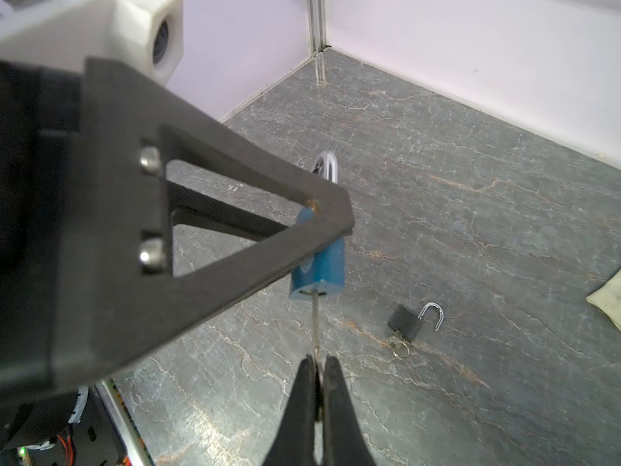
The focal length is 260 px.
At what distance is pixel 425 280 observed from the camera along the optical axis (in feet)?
1.156

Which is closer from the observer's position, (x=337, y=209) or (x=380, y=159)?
(x=337, y=209)

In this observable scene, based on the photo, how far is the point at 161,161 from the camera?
0.064m

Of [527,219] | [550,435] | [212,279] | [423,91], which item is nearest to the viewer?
[212,279]

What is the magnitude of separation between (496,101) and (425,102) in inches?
5.07

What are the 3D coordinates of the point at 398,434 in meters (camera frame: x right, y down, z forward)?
(0.093, 0.198, 0.280)

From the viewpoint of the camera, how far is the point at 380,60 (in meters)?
0.600

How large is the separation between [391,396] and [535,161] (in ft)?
1.384

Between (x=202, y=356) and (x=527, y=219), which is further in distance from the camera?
(x=527, y=219)

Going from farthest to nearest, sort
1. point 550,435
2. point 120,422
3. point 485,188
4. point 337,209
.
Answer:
1. point 485,188
2. point 120,422
3. point 550,435
4. point 337,209

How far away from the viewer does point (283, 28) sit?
598mm

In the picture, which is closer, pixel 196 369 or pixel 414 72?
pixel 196 369

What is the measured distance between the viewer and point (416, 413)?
287 mm

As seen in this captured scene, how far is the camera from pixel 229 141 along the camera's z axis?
0.077 meters

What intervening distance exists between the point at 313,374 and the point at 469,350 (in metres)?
0.305

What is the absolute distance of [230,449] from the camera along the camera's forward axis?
29.0 cm

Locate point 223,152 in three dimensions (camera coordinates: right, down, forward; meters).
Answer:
(-0.025, -0.022, 0.075)

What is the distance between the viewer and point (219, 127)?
7.7 cm

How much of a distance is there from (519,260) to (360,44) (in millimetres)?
561

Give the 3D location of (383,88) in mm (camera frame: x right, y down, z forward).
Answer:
(159, -295, 556)

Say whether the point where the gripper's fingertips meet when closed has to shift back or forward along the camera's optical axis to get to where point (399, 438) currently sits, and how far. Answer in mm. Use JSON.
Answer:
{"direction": "forward", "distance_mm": 182}

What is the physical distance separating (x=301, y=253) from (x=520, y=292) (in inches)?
14.78

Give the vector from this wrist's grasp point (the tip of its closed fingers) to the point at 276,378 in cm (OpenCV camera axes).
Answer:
(-4.1, 11.4, 22.2)

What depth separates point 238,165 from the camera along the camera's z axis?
3.10 inches

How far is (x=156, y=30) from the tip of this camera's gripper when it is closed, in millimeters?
136

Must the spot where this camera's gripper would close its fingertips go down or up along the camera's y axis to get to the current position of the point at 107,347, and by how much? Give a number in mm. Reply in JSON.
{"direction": "up", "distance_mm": 29}

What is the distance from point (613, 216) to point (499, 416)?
325mm
